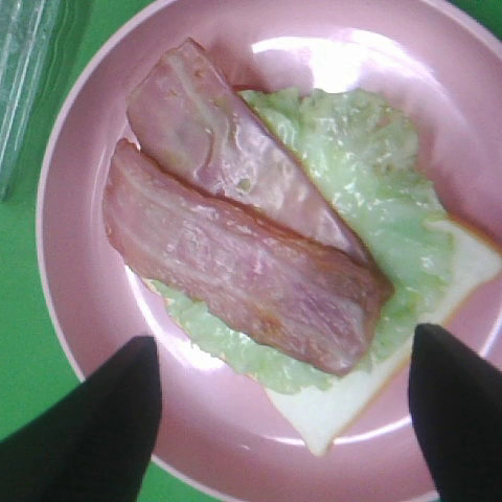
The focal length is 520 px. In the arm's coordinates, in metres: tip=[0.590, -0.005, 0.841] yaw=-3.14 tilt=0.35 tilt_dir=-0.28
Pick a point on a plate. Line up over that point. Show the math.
Plate: pixel (498, 156)
Where the gripper would land: (337, 272)
Gap right in the image ≈ 0.049 m
Gap up in the image ≈ 0.040 m
Image right, in the arm's axes = (cos(yaw), sin(yaw)) = (cos(-3.14), sin(-3.14)) = (-1.000, -0.002)
Image up, in the arm's axes = (-sin(yaw), cos(yaw)) = (0.002, -1.000)
Move = gap right * image right + gap up * image up = 0.049 * (-1.000, -0.002) + 0.040 * (0.002, -1.000) = (-0.049, -0.040) m
Target = tip + move = (0.590, -0.005) + (-0.049, -0.040) = (0.541, -0.045) m
Length of the move = sqrt((-0.049)^2 + (-0.040)^2) = 0.063 m
Already lined up (within 0.02 m)? 0.063 >= 0.02, so no
